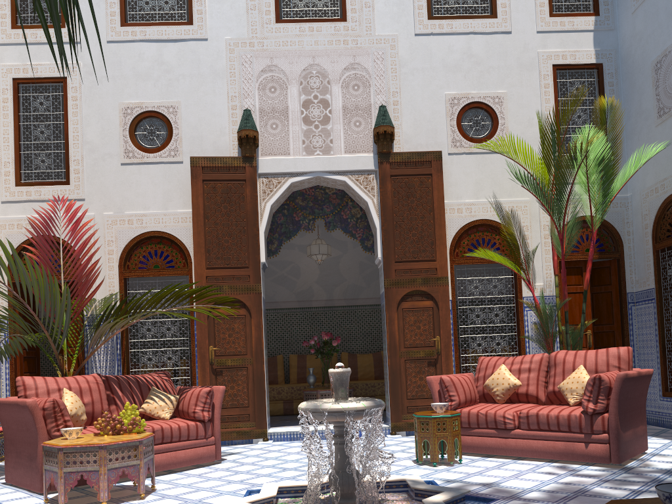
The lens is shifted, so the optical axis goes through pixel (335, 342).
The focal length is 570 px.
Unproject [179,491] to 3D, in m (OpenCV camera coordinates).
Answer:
(-0.88, 0.84, 3.24)

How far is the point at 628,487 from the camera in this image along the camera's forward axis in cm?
279

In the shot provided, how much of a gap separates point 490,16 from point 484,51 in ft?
1.09

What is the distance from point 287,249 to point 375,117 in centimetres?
259

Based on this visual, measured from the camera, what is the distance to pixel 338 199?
5.43 m

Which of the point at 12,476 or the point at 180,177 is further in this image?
the point at 180,177

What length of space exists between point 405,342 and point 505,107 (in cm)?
234

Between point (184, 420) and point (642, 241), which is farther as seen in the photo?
point (642, 241)

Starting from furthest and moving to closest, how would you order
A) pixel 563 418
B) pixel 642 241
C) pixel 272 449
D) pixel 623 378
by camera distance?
1. pixel 642 241
2. pixel 272 449
3. pixel 563 418
4. pixel 623 378

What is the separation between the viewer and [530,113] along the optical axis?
5257mm

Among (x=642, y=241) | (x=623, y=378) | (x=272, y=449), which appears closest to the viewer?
(x=623, y=378)

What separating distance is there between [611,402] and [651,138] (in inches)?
111

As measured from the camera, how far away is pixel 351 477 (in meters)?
2.61

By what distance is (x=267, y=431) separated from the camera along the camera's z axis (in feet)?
16.4

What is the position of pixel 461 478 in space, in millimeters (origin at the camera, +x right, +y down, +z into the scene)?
(705, 759, 3227)

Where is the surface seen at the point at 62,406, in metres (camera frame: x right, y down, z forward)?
(-1.57, 0.37, 3.31)

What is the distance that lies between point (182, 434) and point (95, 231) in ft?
5.73

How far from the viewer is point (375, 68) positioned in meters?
5.21

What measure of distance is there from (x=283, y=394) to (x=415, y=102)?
134 inches

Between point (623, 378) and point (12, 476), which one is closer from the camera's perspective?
point (623, 378)

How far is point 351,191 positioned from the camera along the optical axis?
5267 millimetres

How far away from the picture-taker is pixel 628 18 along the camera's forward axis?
5.14m

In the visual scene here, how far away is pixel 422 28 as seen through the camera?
5.24 metres
